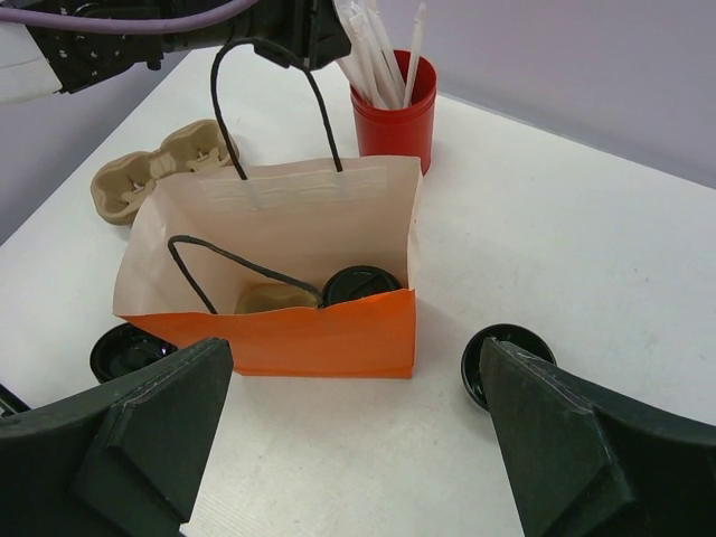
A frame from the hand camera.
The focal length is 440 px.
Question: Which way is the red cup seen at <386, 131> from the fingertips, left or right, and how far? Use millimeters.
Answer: 41 mm to the right

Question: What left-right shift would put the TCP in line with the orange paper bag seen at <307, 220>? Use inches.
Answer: 1.6 in to the left

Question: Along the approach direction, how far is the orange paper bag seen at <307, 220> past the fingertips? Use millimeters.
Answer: approximately 212 mm

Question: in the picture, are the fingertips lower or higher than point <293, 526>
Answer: higher

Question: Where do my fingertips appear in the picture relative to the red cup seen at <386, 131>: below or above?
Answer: below

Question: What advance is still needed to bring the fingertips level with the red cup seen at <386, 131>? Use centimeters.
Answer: approximately 39.5 cm

